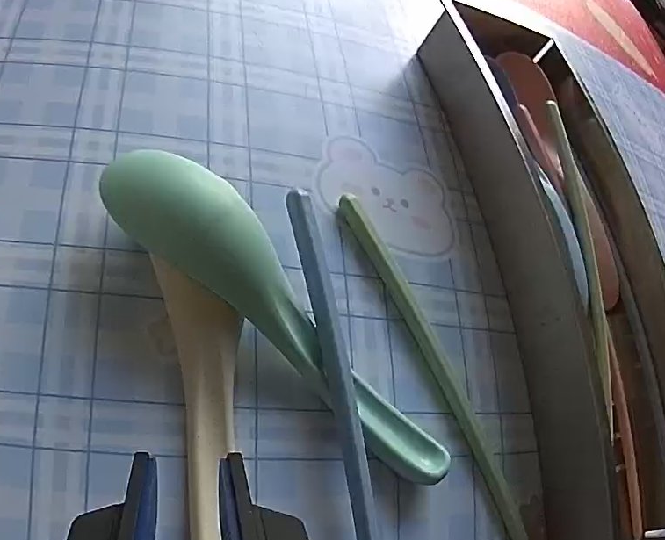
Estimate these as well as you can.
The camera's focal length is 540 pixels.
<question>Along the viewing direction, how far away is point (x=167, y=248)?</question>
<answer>Around 6.0 in.</answer>
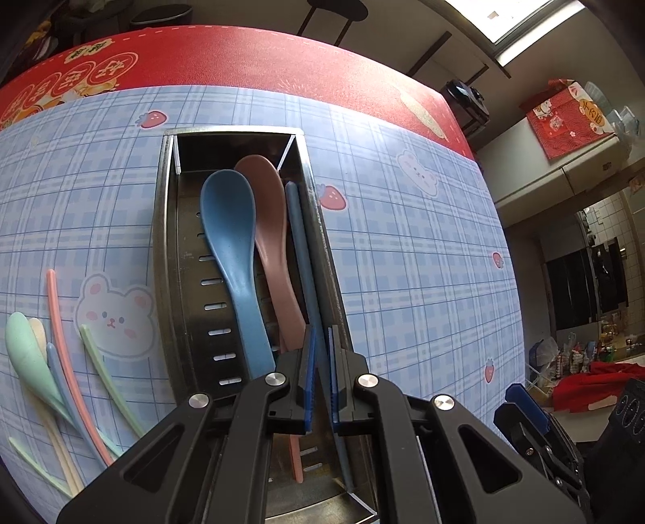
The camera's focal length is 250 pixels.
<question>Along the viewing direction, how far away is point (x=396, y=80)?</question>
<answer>Around 13.3 in.</answer>
